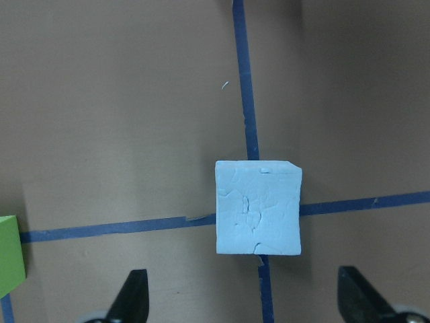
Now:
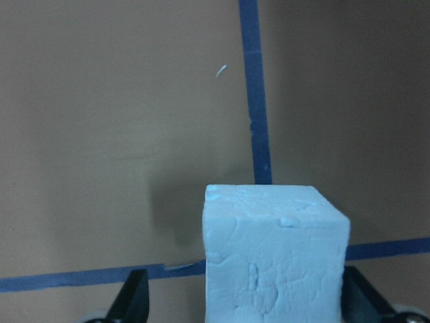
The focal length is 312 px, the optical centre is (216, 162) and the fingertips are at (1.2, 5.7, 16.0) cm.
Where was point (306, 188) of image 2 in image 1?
[282, 161]
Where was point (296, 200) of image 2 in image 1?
[273, 164]
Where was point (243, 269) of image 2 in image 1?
[239, 199]
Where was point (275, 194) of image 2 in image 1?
[260, 162]
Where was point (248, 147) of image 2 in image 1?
[243, 135]
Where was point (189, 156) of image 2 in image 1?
[204, 141]
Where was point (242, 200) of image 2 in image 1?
[238, 163]
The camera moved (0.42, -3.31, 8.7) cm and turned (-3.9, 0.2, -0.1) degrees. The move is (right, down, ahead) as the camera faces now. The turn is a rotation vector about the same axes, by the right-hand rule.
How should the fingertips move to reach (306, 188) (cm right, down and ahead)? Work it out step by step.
In image 1: (282, 161)
Lens distortion: small
Corrected for the turn = (282, 161) rotated by (3.9, -0.2, 0.1) degrees = (281, 140)
Parallax in y = 140 - 188 = -48 px
Pixels from centre = 140 - 162 = -22 px
Depth = (focal length * move down - pixels from centre * move ahead) / parallax = (312 * (-3.31) - (-22) * 8.7) / (-48) = (-1032.72 - (-191.4)) / (-48) = -841.32 / (-48) = 17.5 cm
Right of the camera = (x - centre x) * depth / focal length = (306 - 216) * 17.5 / 312 = 5.0 cm
Down from the camera = (y - centre y) * depth / focal length = (188 - 162) * 17.5 / 312 = 1.5 cm
Offset = (right, down, depth) - fingertips = (5.0, 1.5, 17.5) - (1.2, 5.7, 16.0) = (3.8, -4.2, 1.5) cm
Between the fingers? no
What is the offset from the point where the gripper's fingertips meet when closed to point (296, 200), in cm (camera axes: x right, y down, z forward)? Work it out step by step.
In image 1: (273, 164)
Lens distortion: small
Corrected for the turn = (273, 164) rotated by (3.9, -0.2, 0.1) degrees = (272, 143)
Parallax in y = 143 - 200 = -57 px
Pixels from centre = 143 - 162 = -19 px
Depth = (focal length * move down - pixels from centre * move ahead) / parallax = (312 * (-3.31) - (-19) * 8.7) / (-57) = (-1032.72 - (-165.3)) / (-57) = -867.42 / (-57) = 15.2 cm
Right of the camera = (x - centre x) * depth / focal length = (296 - 216) * 15.2 / 312 = 3.9 cm
Down from the camera = (y - centre y) * depth / focal length = (200 - 162) * 15.2 / 312 = 1.9 cm
Offset = (right, down, depth) - fingertips = (3.9, 1.9, 15.2) - (1.2, 5.7, 16.0) = (2.7, -3.8, -0.8) cm
Between the fingers? no
